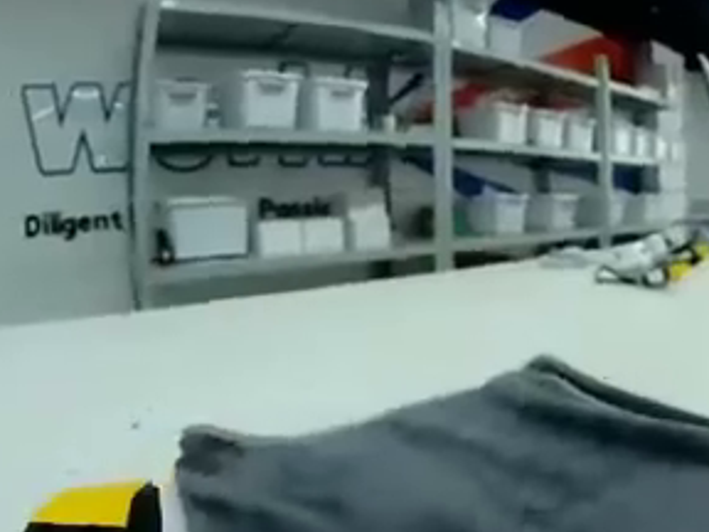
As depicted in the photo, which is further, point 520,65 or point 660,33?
point 660,33

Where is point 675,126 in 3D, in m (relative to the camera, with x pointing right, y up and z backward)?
(3.052, 1.366, -4.214)

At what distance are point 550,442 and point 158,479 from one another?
291mm

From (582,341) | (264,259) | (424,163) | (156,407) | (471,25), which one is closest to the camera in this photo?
(156,407)

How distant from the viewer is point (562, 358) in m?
0.569

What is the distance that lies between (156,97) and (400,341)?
6.102 feet

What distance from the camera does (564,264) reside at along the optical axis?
4.238 ft

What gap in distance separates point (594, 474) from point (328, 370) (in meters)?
0.347

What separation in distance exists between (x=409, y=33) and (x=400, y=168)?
951mm

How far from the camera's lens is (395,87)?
3.181 metres

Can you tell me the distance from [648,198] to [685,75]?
2.207 m

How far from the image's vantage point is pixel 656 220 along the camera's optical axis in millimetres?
4075

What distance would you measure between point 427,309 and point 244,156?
211.7cm

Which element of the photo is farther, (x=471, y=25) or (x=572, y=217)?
(x=572, y=217)

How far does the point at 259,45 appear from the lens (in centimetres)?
255.2

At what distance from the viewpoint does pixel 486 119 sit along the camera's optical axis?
296.2cm

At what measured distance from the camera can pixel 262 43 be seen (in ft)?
8.273

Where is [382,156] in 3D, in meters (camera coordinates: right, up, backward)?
(0.165, 0.673, -3.168)

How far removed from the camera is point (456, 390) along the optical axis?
50.1cm

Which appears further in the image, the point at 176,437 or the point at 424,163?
the point at 424,163

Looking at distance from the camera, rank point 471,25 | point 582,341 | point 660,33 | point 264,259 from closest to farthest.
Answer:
point 582,341 → point 264,259 → point 471,25 → point 660,33

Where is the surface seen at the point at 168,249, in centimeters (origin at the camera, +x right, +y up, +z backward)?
(-86.8, 7.0, -231.7)

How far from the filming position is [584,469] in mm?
302
